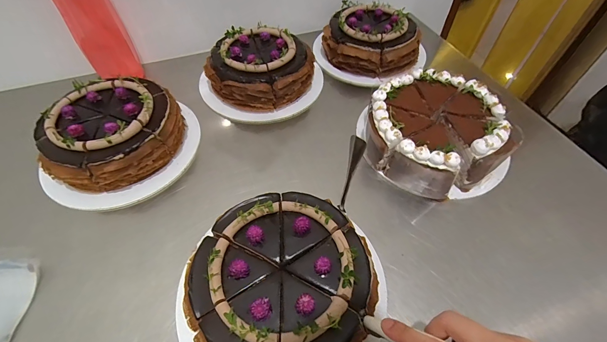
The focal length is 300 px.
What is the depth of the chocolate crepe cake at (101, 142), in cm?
40.5
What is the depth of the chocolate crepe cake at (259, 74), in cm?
50.0
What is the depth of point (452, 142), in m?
0.372
